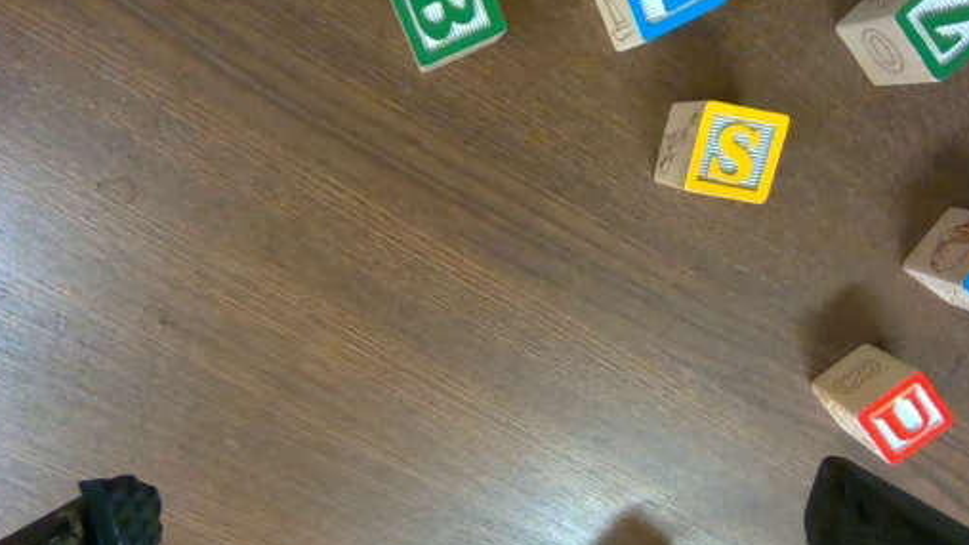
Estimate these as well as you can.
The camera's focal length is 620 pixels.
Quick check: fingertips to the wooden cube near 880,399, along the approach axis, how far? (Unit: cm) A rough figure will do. 12 centimetres
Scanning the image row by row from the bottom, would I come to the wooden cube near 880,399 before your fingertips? No
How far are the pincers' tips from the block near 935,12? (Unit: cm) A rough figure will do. 22 centimetres
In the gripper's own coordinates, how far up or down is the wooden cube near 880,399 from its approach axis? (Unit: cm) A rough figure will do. Down 7 centimetres
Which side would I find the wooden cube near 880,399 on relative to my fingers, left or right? Right
